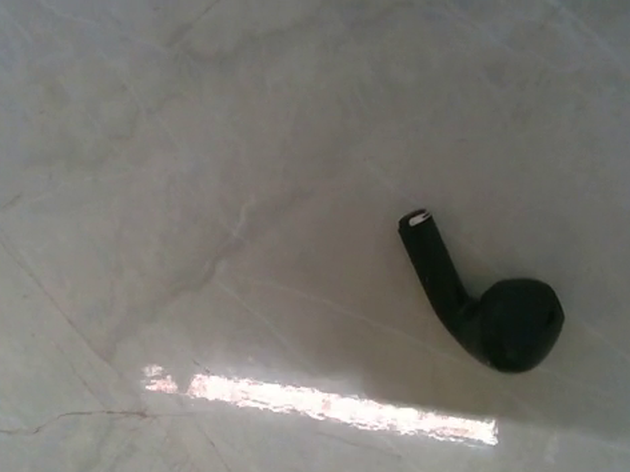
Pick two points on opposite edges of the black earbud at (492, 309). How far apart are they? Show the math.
Physical size ~ 2.8 cm
Edge pixels: (410, 259), (552, 346)
Size in pixels = sqrt((552 - 410)**2 + (346 - 259)**2) = 167 px
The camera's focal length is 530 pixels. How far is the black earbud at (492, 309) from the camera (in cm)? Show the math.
Depth = focal length * physical size / size in pixels = 530 * 2.8 / 167 = 8.9 cm
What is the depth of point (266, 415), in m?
0.118
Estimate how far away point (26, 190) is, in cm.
11.5
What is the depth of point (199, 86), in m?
0.095
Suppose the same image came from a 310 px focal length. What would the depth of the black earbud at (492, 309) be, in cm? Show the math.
Depth = focal length * physical size / size in pixels = 310 * 2.8 / 167 = 5.2 cm
